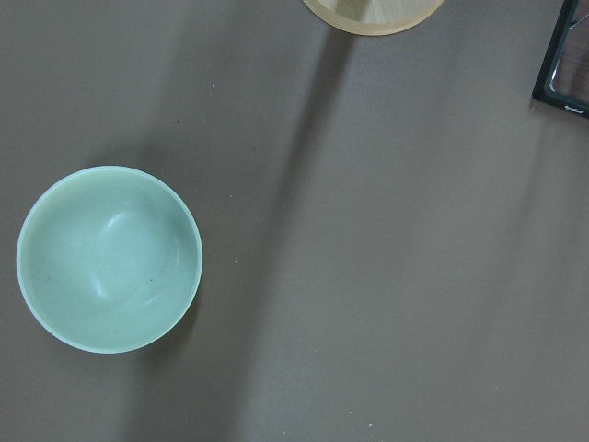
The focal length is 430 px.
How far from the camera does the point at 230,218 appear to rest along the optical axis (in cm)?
36.6

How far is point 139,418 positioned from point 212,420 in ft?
0.20

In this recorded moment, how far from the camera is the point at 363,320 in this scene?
360 millimetres

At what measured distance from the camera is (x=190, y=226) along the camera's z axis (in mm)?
320

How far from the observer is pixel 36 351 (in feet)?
1.19

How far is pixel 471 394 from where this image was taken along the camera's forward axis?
14.05 inches

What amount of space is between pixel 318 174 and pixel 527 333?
0.22 m

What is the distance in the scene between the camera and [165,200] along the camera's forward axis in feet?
1.09

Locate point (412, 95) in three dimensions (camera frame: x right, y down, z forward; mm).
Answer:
(101, -107, 367)

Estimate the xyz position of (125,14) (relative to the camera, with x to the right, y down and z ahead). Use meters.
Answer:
(-0.149, -0.180, 0.371)

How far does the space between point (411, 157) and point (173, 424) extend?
303mm

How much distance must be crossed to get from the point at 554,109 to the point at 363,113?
165mm

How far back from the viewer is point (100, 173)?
318mm

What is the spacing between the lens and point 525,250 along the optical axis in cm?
36.1

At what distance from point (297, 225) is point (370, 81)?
139mm

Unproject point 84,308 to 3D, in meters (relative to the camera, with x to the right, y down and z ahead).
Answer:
(-0.171, 0.072, 0.343)

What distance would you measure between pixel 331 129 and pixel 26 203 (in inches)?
10.74

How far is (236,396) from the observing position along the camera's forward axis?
35.9 cm
